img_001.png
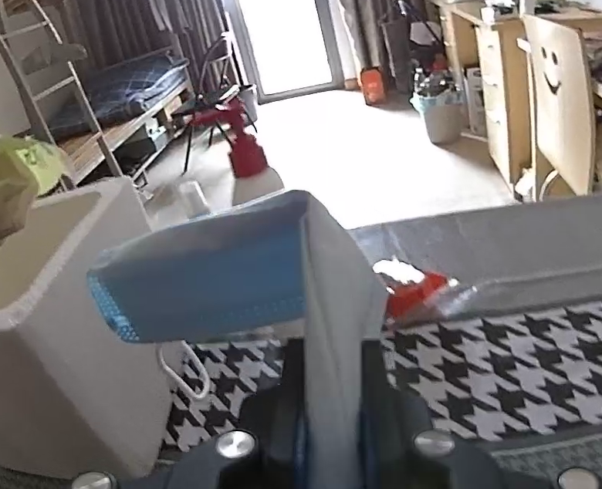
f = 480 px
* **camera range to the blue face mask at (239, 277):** 13.7 centimeters.
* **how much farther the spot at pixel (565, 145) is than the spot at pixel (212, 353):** 61.0 centimeters.
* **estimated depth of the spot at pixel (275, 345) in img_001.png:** 39.5 centimeters.
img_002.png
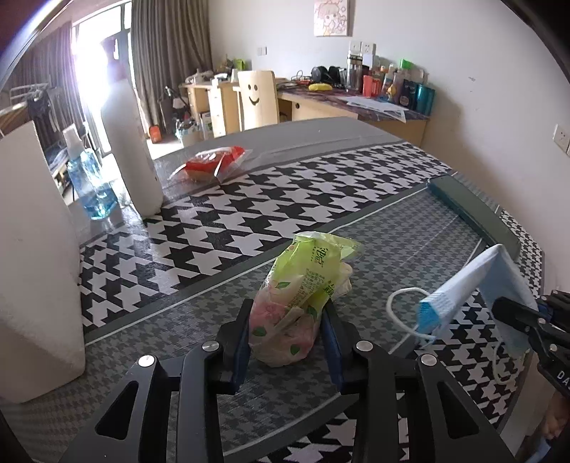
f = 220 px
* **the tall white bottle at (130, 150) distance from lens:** 14.5 centimeters.
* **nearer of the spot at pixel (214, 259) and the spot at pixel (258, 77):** The spot at pixel (214, 259).
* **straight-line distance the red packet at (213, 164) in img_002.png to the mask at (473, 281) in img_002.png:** 26.1 centimeters.
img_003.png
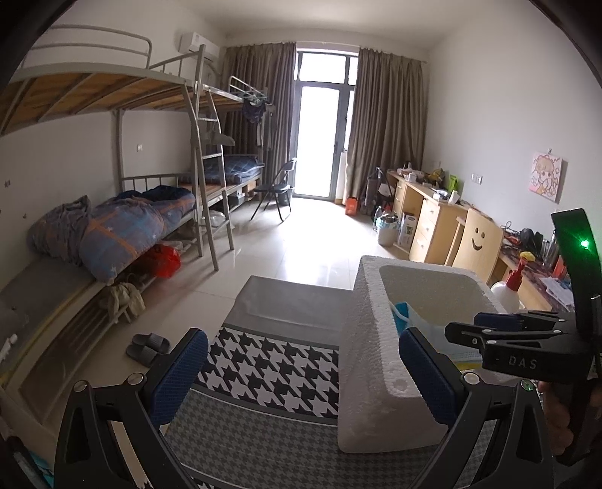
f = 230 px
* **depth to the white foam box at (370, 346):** 17.0 centimeters.
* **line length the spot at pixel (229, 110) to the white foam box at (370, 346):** 330.9 centimeters.
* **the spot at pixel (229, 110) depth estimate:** 250.3 centimeters.
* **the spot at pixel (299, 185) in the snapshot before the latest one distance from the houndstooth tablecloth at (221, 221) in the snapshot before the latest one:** 9.3 centimeters.
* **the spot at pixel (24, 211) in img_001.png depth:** 15.7 centimeters.
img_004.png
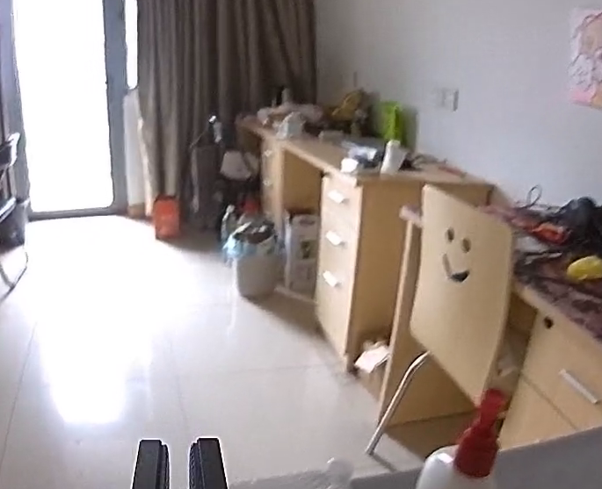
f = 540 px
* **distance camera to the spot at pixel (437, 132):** 230.1 centimeters.
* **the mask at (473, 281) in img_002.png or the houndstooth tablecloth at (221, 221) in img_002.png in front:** The mask.
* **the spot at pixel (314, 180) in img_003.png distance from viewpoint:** 366.1 centimeters.
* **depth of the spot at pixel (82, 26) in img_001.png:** 348.9 centimeters.
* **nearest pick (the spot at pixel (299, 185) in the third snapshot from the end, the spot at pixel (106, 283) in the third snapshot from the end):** The spot at pixel (106, 283) in the third snapshot from the end.
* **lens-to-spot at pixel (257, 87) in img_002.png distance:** 79.6 centimeters.
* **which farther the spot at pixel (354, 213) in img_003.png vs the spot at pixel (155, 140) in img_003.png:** The spot at pixel (354, 213) in img_003.png.
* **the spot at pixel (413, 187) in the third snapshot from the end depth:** 24.5 centimeters.
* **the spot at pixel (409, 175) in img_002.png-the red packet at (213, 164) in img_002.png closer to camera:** The red packet at (213, 164) in img_002.png.
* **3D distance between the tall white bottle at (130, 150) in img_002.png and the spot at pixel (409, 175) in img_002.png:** 33.7 centimeters.
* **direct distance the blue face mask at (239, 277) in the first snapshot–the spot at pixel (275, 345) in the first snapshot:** 26.9 centimeters.
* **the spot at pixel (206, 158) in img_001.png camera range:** 311.1 centimeters.
